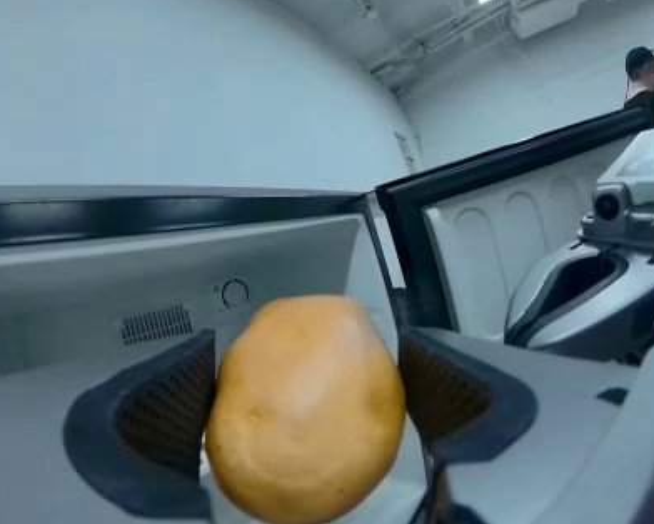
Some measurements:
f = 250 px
Operator: Determine the distance from point x=427, y=247 to point x=411, y=237. (Unit: cm) No need to be exact. Format: JSON
Robot: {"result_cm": 2}
Operator: Determine the distance from point x=371, y=65 to point x=322, y=424. (Unit: cm) No need to be exact. Format: JSON
Robot: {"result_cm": 348}
Operator: Determine the distance from point x=518, y=264 to point x=130, y=217. (Unit: cm) No need to be exact. Format: JSON
Robot: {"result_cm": 34}
Operator: What depth would a depth sensor at the camera report for point x=427, y=247 in cm? No need to be exact. Format: JSON
Robot: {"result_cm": 27}
Operator: Check which of point x=322, y=424 and point x=411, y=237 is farther from the camera. Format: JSON
Robot: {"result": "point x=411, y=237"}
Operator: Which one is more distant from the lens: point x=130, y=217 or point x=371, y=65? Format: JSON
Robot: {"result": "point x=371, y=65"}
Operator: For this image, determine the depth of point x=518, y=264. (Unit: cm) No need to be exact. Format: JSON
Robot: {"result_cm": 25}
Operator: From this vantage point, how far off is point x=177, y=322 in cm? No need to be exact. Format: JSON
Robot: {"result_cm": 31}
